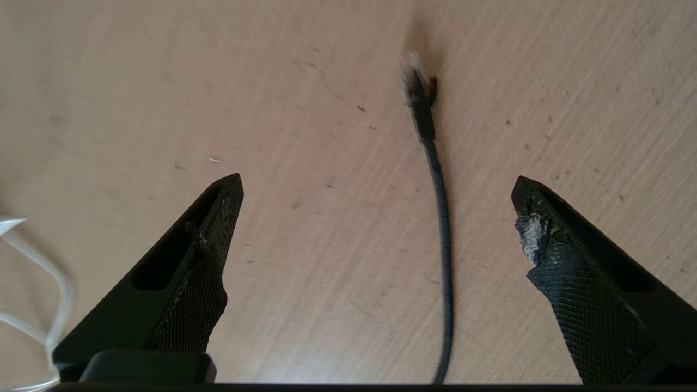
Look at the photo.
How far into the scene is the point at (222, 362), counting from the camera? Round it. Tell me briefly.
The point at (222, 362) lies at roughly 9 inches from the camera.
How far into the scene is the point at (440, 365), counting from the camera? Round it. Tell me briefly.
The point at (440, 365) lies at roughly 8 inches from the camera.
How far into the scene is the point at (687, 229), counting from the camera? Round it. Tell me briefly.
The point at (687, 229) lies at roughly 7 inches from the camera.
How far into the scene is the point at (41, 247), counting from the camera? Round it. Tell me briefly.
The point at (41, 247) lies at roughly 9 inches from the camera.
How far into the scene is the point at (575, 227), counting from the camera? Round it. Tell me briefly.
The point at (575, 227) lies at roughly 4 inches from the camera.
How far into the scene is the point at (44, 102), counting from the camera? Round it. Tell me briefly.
The point at (44, 102) lies at roughly 8 inches from the camera.
